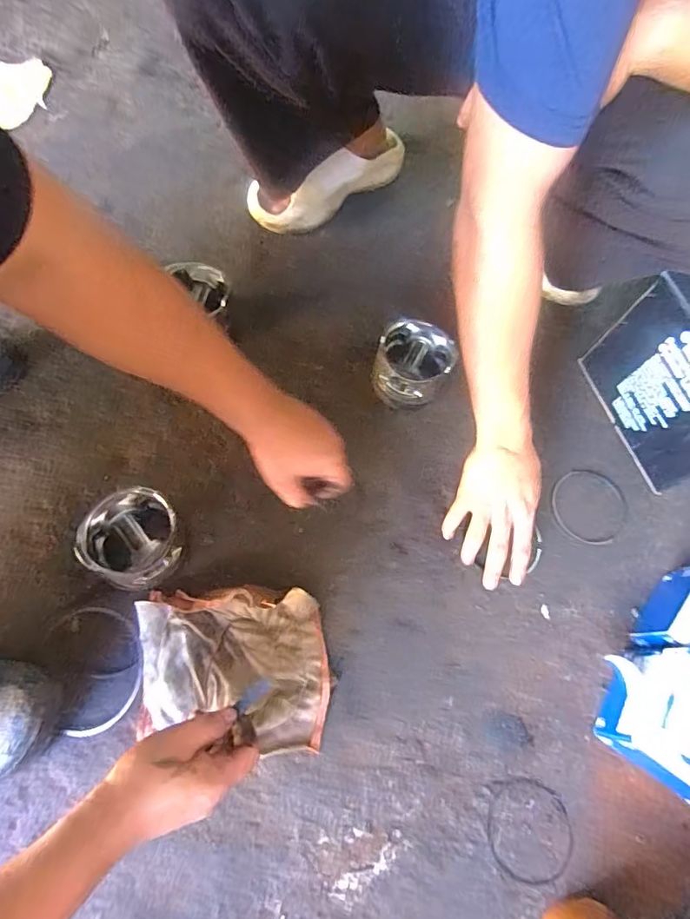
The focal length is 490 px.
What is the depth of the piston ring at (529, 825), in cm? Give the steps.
Opposite edges: (529, 778), (529, 887)
True size ≈ 11.0 cm
Apparent size = 887 - 778 = 109 px
Depth = focal length · true size / apparent size = 490 · 11.0 / 109 = 49.4 cm
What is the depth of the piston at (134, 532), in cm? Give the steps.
Opposite edges: (73, 543), (182, 543)
True size ≈ 11.7 cm
Apparent size = 182 - 73 = 109 px
Depth = focal length · true size / apparent size = 490 · 11.7 / 109 = 52.6 cm
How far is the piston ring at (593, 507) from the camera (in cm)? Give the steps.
Opposite edges: (550, 507), (628, 507)
True size ≈ 10.0 cm
Apparent size = 628 - 550 = 78 px
Depth = focal length · true size / apparent size = 490 · 10.0 / 78 = 62.8 cm
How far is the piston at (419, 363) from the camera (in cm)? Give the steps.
Opposite edges: (414, 319), (414, 408)
True size ≈ 11.7 cm
Apparent size = 408 - 319 = 89 px
Depth = focal length · true size / apparent size = 490 · 11.7 / 89 = 64.4 cm
